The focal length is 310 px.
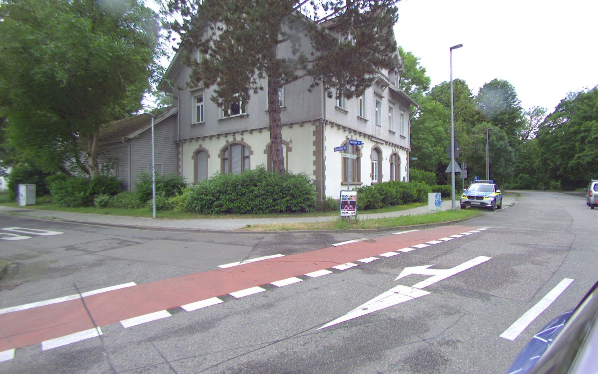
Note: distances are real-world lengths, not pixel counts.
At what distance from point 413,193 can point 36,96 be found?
23.5m

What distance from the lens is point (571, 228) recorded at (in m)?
10.2

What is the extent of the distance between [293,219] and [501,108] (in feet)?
188

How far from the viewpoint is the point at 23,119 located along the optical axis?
67.1ft

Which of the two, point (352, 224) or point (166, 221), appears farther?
point (166, 221)

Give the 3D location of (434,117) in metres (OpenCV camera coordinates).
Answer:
(17.63, -7.96, 39.13)

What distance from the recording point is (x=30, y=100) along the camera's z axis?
17.0m

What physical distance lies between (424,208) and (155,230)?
1430 centimetres

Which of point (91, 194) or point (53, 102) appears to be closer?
point (53, 102)

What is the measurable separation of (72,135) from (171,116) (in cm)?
703

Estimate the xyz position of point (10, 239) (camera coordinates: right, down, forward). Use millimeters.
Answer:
(-8759, 1671, 9518)

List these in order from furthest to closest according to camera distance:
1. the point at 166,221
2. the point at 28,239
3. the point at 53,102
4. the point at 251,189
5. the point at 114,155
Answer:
the point at 114,155 → the point at 53,102 → the point at 251,189 → the point at 166,221 → the point at 28,239

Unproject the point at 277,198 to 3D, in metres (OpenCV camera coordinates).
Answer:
(-0.82, 0.63, 14.05)

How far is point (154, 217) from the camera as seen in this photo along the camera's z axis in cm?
1392

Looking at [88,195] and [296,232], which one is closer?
[296,232]

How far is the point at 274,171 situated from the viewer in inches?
572

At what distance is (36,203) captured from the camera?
2455 cm

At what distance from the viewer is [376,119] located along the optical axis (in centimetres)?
2257

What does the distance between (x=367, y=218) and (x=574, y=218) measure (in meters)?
9.00

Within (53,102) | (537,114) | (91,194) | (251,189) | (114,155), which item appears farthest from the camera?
(537,114)

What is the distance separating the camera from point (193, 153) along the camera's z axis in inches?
901

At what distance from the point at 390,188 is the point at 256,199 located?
8.50m

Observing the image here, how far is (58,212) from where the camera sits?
17538 millimetres
